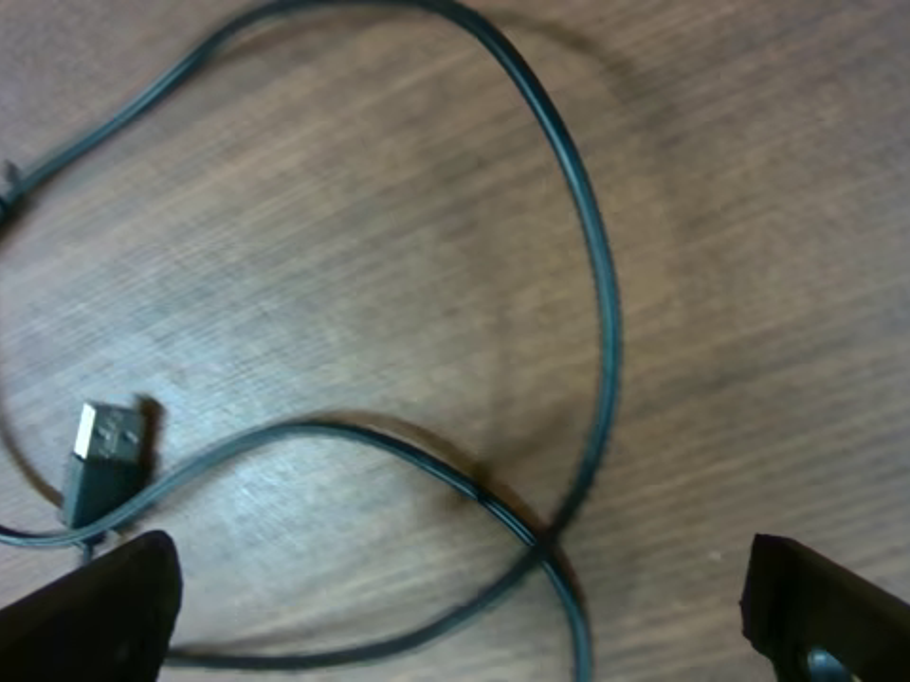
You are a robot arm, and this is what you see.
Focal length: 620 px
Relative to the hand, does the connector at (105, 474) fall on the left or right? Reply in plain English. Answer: Relative to the gripper, the connector at (105, 474) is on the left.
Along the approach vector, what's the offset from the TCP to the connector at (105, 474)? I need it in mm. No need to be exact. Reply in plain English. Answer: To be level with the connector at (105, 474), the gripper must still advance 49 mm.
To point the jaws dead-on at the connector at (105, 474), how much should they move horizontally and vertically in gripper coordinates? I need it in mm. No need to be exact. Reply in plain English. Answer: To center the connector at (105, 474) on the tool axis, the gripper moves 89 mm left and 20 mm down.
